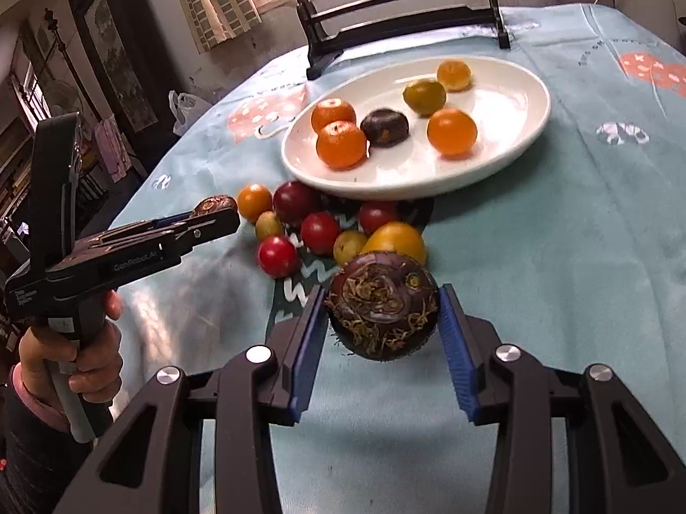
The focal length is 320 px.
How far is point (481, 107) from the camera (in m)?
0.30
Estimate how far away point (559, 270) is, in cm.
16.7
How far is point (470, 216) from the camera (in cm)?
21.7
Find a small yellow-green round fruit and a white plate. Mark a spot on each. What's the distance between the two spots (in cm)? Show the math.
Small yellow-green round fruit: pixel (350, 242), depth ~ 20.3 cm
White plate: pixel (508, 102), depth ~ 28.8 cm
Gap in the image plane ~ 19.4 cm
Depth gap = 28.8 - 20.3 = 8.5 cm
Straight-line distance = sqrt(gap in the image plane**2 + depth gap**2) = sqrt(19.4**2 + 8.5**2) = 21.2 cm
